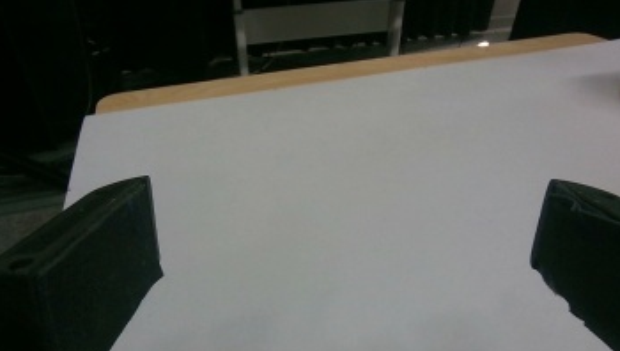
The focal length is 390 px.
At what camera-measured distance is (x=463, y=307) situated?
0.692 feet

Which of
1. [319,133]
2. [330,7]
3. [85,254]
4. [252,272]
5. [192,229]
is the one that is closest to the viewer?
[85,254]

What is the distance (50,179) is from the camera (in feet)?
4.036

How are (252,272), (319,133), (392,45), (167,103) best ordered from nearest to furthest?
(252,272) < (319,133) < (167,103) < (392,45)

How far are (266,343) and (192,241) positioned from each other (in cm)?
8.8

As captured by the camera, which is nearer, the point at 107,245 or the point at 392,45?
the point at 107,245

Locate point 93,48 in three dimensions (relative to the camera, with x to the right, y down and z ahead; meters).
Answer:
(-0.871, -0.508, 1.533)

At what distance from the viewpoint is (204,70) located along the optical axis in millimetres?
1697

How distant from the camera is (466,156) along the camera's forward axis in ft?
1.079

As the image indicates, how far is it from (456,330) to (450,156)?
0.167 meters

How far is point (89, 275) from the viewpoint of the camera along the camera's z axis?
66 millimetres

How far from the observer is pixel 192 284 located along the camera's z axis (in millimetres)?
223

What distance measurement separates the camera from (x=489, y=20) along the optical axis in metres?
2.639

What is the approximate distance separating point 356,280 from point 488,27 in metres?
2.863

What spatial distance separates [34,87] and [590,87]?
142.7cm

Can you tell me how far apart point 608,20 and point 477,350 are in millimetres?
1287

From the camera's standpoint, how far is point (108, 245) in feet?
0.235

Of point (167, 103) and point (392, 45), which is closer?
point (167, 103)

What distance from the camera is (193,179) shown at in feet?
0.994

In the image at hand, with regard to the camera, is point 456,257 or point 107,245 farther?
point 456,257

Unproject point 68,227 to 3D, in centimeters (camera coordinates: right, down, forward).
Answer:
(-4.3, 0.9, 6.7)

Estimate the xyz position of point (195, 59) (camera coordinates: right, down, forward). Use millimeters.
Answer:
(-499, -506, 1677)

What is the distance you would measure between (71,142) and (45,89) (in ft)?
0.669
